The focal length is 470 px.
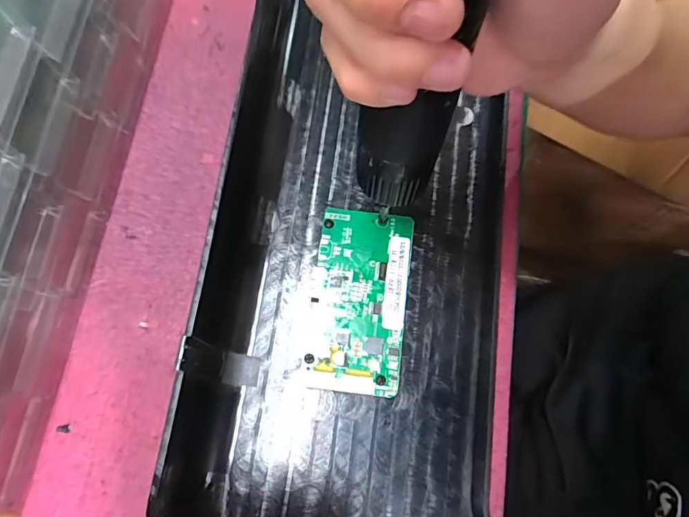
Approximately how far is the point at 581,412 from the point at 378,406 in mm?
252

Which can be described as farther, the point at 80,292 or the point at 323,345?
the point at 80,292

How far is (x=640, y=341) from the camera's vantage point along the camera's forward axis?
1.246ft

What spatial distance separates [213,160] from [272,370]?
0.13 meters

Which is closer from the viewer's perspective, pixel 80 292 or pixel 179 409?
pixel 179 409

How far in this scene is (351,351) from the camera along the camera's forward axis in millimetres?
232

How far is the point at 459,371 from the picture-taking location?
23.3 cm

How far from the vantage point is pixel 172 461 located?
0.22m

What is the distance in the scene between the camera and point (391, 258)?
0.25 meters

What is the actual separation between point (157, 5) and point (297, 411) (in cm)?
25.7

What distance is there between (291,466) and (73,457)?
0.10m

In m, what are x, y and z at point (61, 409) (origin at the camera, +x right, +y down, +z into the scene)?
(-0.140, 0.076, 0.234)

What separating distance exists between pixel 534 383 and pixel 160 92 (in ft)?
1.21

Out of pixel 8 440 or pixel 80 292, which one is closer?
pixel 8 440

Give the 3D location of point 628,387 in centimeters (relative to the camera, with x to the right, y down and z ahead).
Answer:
(23.5, 10.8, 37.6)

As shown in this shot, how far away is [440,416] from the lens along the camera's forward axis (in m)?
0.23

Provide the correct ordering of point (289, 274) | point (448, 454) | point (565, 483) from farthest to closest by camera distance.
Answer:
point (565, 483)
point (289, 274)
point (448, 454)

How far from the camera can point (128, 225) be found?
269 mm

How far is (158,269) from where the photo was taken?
0.26 meters

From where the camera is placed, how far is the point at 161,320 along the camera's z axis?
0.25 metres

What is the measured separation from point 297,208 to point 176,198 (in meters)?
0.07

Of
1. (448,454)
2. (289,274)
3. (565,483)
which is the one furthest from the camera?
(565,483)

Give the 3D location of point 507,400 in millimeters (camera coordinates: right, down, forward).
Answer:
(83, 73, 232)
